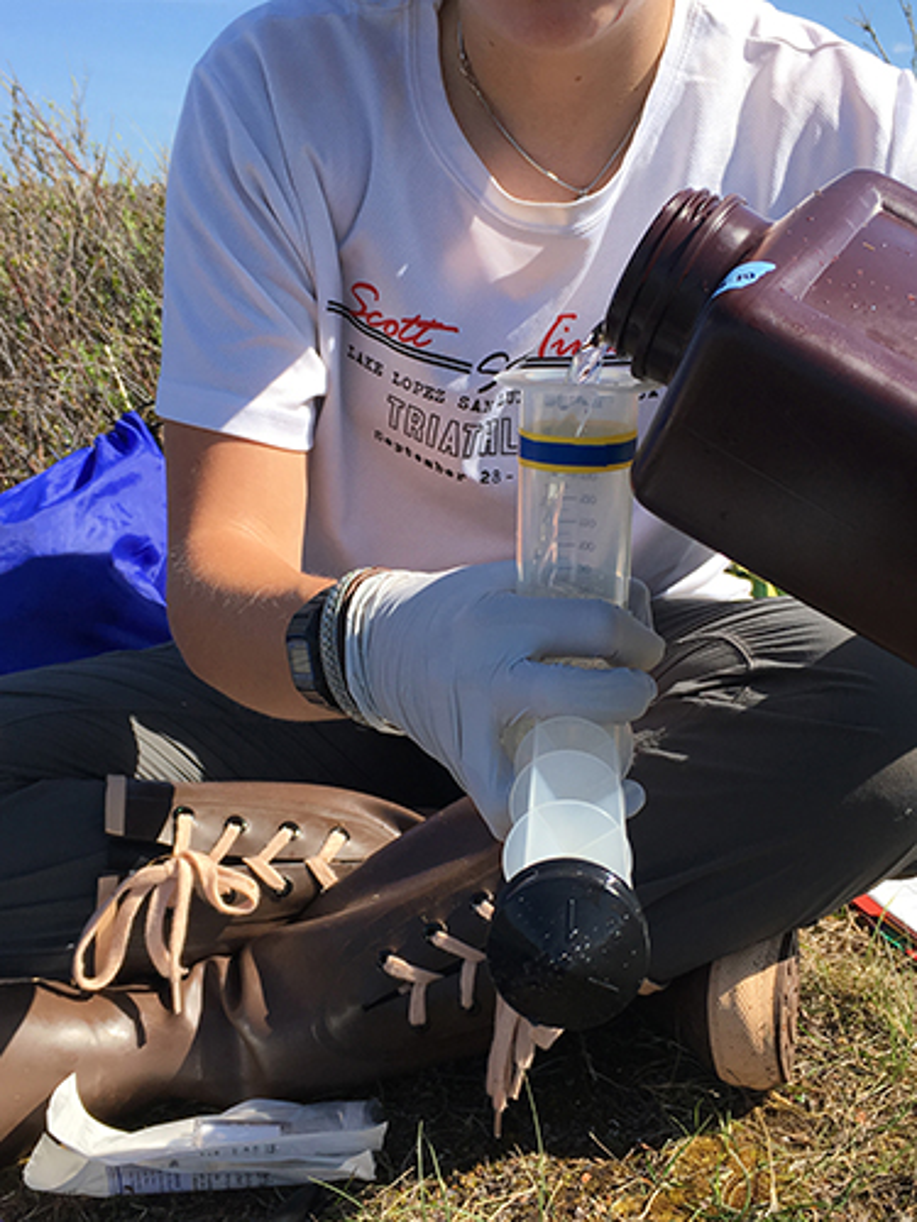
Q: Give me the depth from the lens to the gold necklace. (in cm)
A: 93 centimeters, roughly.
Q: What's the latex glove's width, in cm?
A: It measures about 11 centimeters.
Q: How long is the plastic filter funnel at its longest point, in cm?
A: 23 centimeters.
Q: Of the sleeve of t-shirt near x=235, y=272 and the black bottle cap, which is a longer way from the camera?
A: The sleeve of t-shirt is the farther one.
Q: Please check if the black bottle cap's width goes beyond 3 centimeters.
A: Yes.
